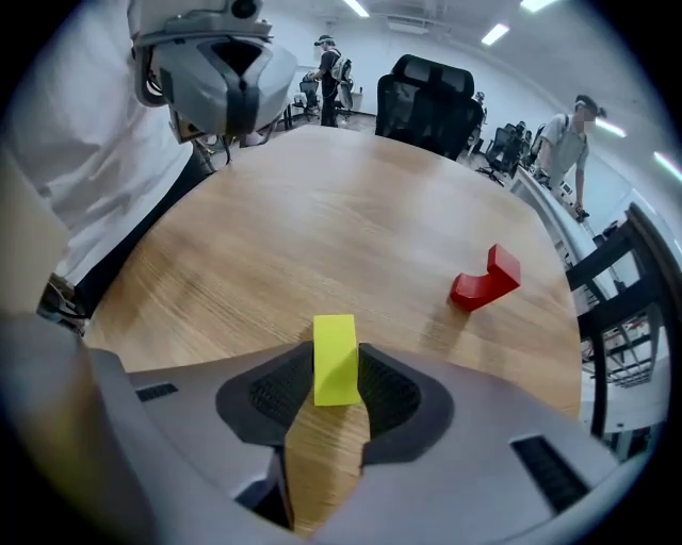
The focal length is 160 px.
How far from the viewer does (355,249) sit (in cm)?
16.9

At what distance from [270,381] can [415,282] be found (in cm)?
14.7

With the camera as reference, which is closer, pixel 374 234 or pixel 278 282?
pixel 278 282

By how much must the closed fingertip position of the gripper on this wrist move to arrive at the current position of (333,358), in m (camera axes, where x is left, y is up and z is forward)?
(-0.004, -0.012, 0.000)

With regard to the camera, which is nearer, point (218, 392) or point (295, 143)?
point (218, 392)

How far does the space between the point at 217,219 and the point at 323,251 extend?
0.518 ft

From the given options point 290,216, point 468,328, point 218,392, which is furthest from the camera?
point 290,216

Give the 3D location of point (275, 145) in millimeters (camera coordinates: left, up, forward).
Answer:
(146, 289, 314)

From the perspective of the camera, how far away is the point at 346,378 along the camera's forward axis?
0.327ft

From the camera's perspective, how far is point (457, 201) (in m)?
0.235

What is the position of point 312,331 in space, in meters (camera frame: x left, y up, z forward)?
(0.020, -0.053, 0.126)

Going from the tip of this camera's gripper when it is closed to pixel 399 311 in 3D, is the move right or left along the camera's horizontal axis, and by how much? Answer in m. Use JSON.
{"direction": "right", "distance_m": 0.063}

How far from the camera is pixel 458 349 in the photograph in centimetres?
11.8

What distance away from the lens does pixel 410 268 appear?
0.526ft

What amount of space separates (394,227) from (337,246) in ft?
0.257

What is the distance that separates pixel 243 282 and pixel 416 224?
21.4 cm

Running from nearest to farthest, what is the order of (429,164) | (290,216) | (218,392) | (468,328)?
(218,392) → (468,328) → (290,216) → (429,164)

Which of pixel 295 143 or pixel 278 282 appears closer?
pixel 278 282

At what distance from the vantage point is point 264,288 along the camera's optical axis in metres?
0.143

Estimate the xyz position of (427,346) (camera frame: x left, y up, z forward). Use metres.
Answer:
(-0.079, -0.069, 0.121)

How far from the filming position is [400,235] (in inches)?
7.20

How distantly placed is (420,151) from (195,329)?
0.557 meters

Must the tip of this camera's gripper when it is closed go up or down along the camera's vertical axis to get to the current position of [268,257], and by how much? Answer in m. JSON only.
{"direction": "up", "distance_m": 0.064}

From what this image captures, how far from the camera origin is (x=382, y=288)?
0.148m

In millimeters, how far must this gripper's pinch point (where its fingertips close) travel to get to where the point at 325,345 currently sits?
4

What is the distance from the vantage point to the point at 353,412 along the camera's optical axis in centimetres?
9.5

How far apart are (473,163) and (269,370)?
4.784 meters
